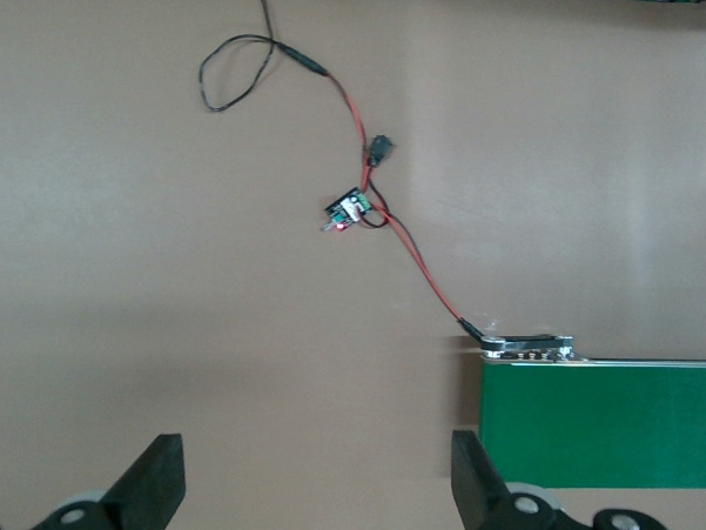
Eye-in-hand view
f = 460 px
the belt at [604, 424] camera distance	20.9 in.
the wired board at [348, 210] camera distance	22.2 in.
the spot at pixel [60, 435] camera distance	22.2 in.
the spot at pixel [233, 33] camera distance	21.9 in.
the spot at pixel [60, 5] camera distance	21.4 in.
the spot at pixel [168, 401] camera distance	22.5 in.
